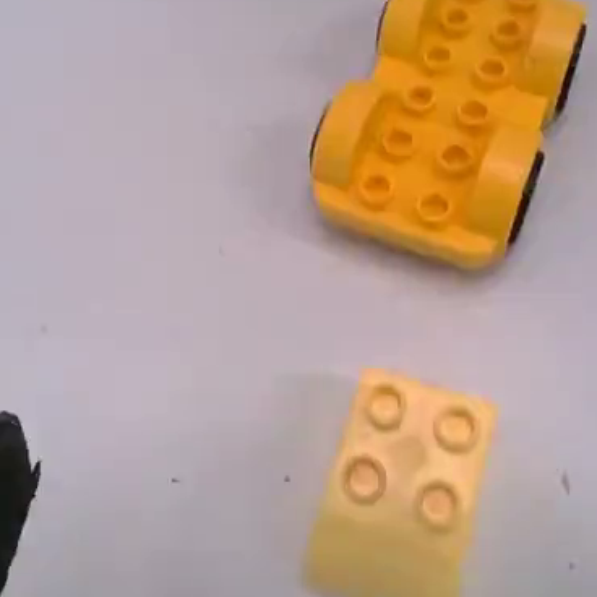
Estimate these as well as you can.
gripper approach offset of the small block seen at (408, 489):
2.0 cm
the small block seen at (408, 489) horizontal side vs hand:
right
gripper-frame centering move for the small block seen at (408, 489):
right by 1.4 cm, then down by 3.3 cm
